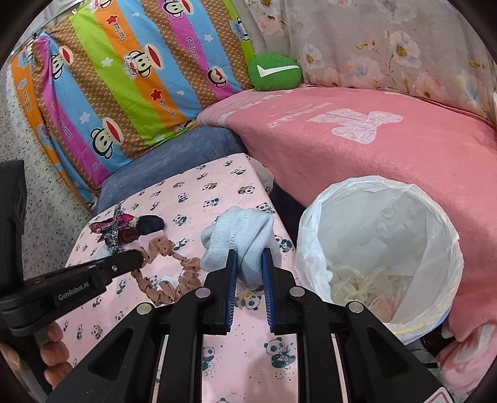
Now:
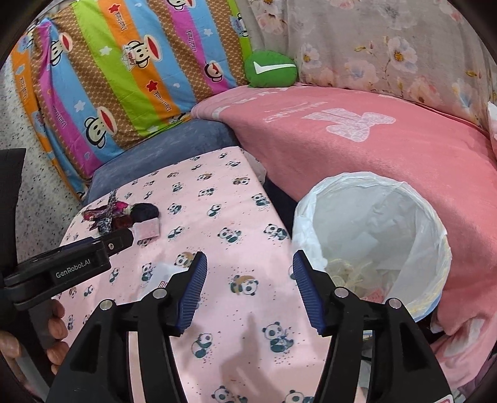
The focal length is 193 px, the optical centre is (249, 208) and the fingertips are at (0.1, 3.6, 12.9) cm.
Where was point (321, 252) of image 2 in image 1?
[325, 264]
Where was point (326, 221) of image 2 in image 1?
[334, 228]
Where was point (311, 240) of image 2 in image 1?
[316, 252]
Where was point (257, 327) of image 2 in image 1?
[258, 342]
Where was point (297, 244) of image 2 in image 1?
[301, 256]
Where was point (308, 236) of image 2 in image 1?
[313, 248]
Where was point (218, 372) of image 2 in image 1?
[219, 385]
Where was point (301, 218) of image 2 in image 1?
[306, 229]
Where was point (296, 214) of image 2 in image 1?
[301, 225]
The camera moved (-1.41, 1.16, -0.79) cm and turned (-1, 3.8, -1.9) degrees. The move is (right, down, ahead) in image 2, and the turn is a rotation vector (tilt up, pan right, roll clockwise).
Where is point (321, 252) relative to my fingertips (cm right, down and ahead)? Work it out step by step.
Same point in image 1: (325, 264)
Lens distortion: too large to triangulate
Depth by eye ≈ 21.4 cm
Right of the camera ≈ 8.4 cm
Down from the camera ≈ 5.2 cm
Offset = (right, down, depth) - fingertips = (8.4, 5.2, 21.4) - (0.1, 3.6, 12.9) = (8.3, 1.6, 8.5) cm
Would closing now pinch that exact spot? no
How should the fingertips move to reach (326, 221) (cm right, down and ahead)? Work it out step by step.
Same point in image 1: (334, 228)
Lens distortion: small
Without the rotation = (334, 228) rotated by (1, -3.8, 1.9) degrees = (318, 227)
Parallax in x = 318 - 326 = -8 px, too small to triangulate
Depth by eye ≈ 34.1 cm
Right of the camera ≈ 14.4 cm
Down from the camera ≈ 2.4 cm
Offset = (right, down, depth) - fingertips = (14.4, 2.4, 34.1) - (0.1, 3.6, 12.9) = (14.3, -1.2, 21.2) cm
Would closing now pinch that exact spot? no
